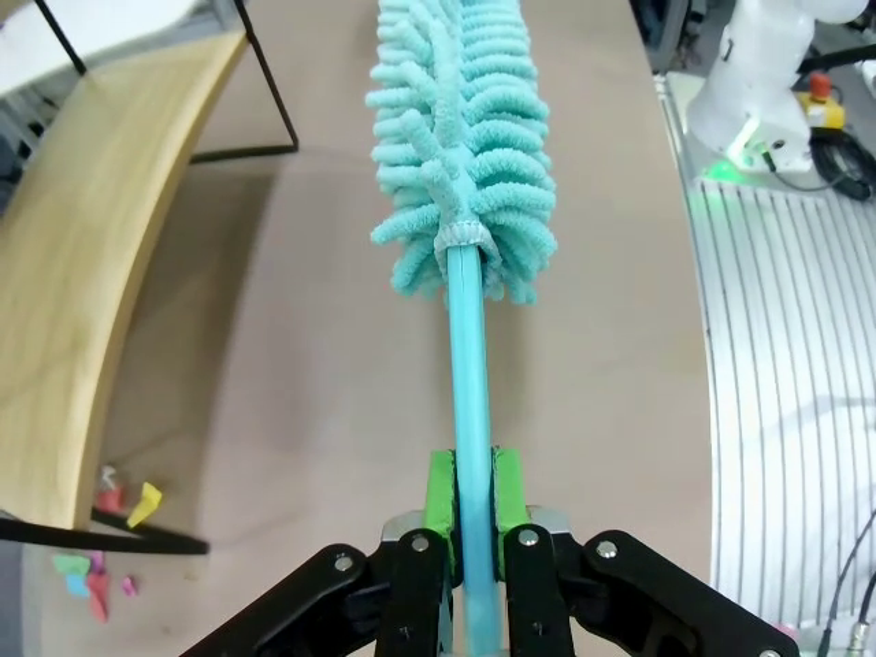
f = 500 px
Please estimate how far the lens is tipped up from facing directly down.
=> About 24°.
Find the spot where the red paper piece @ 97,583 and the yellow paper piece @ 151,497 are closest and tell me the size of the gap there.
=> About 2.2 in.
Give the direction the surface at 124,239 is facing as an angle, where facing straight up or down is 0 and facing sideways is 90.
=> About 0°.
